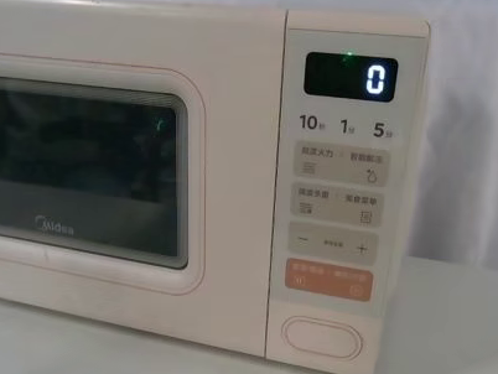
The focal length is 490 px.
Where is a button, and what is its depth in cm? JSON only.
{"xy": [322, 334], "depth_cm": 34.4}
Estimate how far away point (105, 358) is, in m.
0.37
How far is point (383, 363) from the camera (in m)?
0.40
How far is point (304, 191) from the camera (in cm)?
31.0
